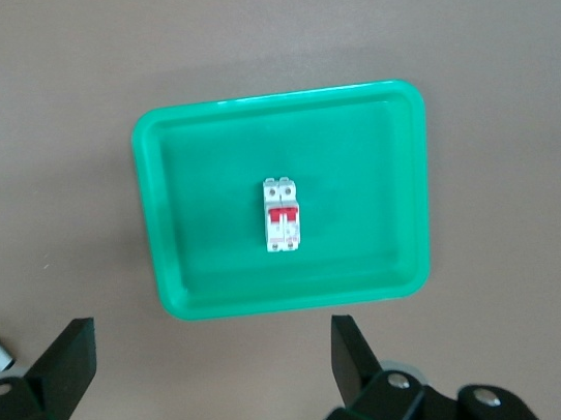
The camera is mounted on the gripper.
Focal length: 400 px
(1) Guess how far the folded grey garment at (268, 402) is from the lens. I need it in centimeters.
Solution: No folded grey garment in this image
